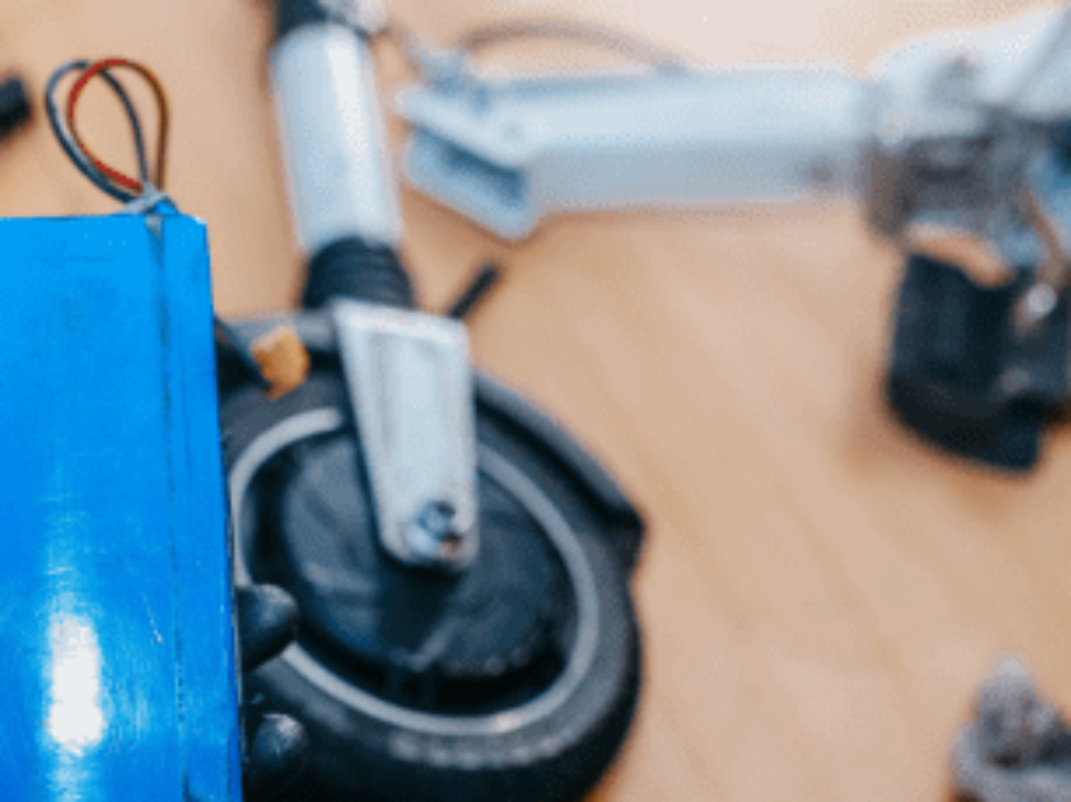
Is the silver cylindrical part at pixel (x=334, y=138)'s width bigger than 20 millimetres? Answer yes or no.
yes

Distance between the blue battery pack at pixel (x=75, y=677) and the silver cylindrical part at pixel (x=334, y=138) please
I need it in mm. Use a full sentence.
Taking depth into account, the blue battery pack at pixel (x=75, y=677) and the silver cylindrical part at pixel (x=334, y=138) are 332 millimetres apart.

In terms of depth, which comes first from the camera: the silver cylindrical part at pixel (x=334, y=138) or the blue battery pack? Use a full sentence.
For the silver cylindrical part at pixel (x=334, y=138) versus the blue battery pack, closer to the camera is the blue battery pack.

